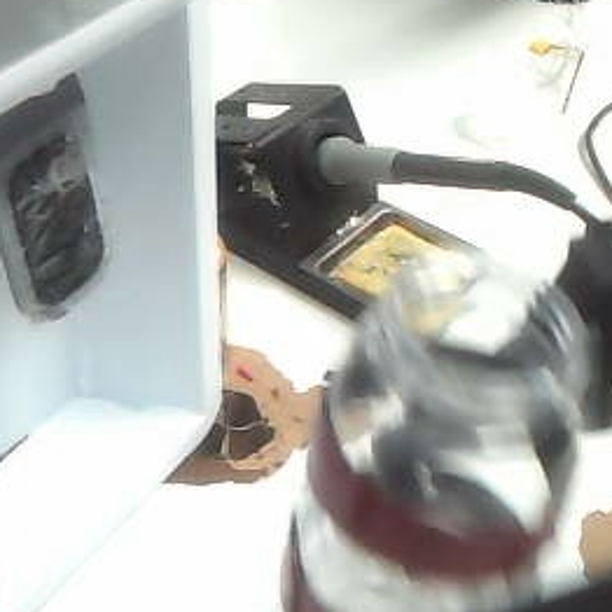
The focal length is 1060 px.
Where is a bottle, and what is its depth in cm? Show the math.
Position in the image: (442, 449)
Edge pixels: (317, 436), (557, 512)
Size in the image = √((557 - 317)² + (512 - 436)²) = 252 px
Real size ≈ 5.6 cm
Distance = focal length × real size / size in the image = 1060 × 5.6 / 252 = 23.6 cm
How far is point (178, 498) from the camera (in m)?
0.434
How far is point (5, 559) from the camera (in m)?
0.392
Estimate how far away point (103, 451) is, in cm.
42.8
